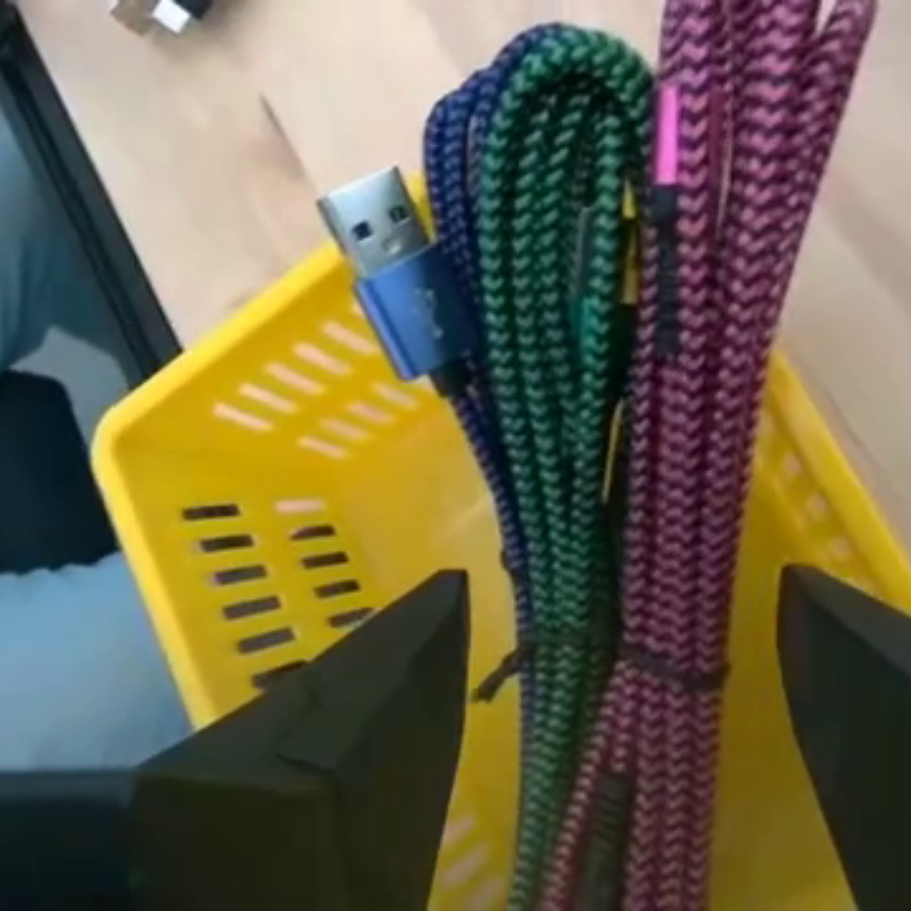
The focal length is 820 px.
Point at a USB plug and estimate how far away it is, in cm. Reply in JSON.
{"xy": [411, 294], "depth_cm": 12.1}
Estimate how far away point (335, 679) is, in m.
0.071
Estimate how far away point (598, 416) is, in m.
0.112
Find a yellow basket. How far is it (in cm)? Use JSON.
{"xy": [287, 466], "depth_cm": 18.0}
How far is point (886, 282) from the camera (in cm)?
16.2
